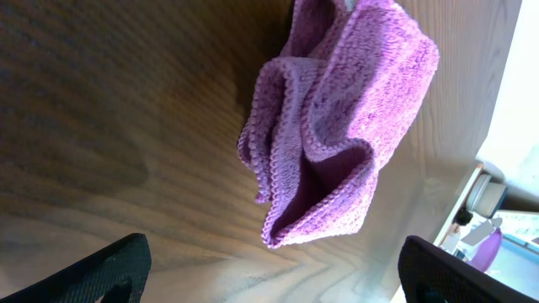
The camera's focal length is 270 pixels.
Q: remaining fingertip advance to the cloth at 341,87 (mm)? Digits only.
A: 32
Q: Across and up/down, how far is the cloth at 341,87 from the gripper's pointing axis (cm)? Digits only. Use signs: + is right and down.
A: (+2.7, -4.8)
